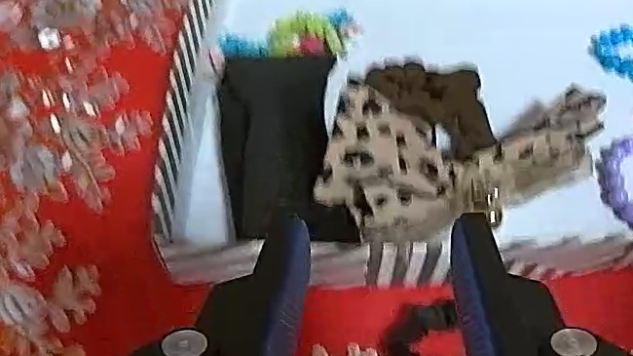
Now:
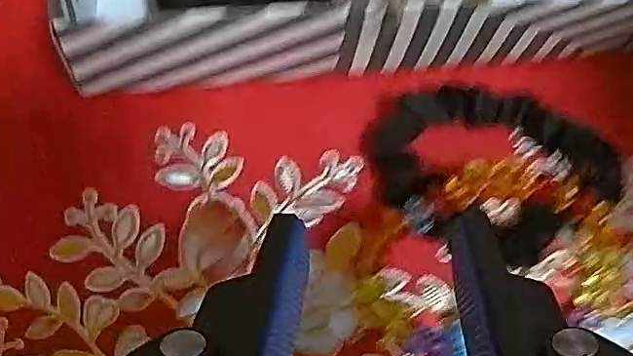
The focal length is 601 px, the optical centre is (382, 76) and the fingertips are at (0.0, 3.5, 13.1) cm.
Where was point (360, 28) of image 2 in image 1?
[381, 261]
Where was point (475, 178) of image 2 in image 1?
out of view
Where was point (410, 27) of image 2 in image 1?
[419, 261]
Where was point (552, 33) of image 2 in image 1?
[538, 265]
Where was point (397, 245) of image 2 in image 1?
out of view
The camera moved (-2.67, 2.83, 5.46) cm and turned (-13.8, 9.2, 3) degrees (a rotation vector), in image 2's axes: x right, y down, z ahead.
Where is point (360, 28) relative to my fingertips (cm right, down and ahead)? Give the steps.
Same point in image 1: (381, 261)
Lens distortion: too large to triangulate
Depth ≈ 15.9 cm
Right of the camera = (x - centre x) × depth / focal length = (360 - 382) × 15.9 / 601 = -0.6 cm
Down from the camera = (y - centre y) × depth / focal length = (28 - 76) × 15.9 / 601 = -1.3 cm
From the fingertips = (right, down, depth) - fingertips = (-0.6, -1.3, 15.9) - (0.0, 3.5, 13.1) = (-0.6, -4.8, 2.8) cm
Between the fingers? no
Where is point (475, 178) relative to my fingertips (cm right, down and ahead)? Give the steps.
Same point in image 1: out of view, so can't triangulate
Depth ≈ 16.3 cm
Right of the camera = (x - centre x) × depth / focal length = (475 - 382) × 16.3 / 601 = 2.5 cm
Down from the camera = (y - centre y) × depth / focal length = (178 - 76) × 16.3 / 601 = 2.8 cm
From the fingertips = (right, down, depth) - fingertips = (2.5, 2.8, 16.3) - (0.0, 3.5, 13.1) = (2.5, -0.7, 3.2) cm
Between the fingers? no
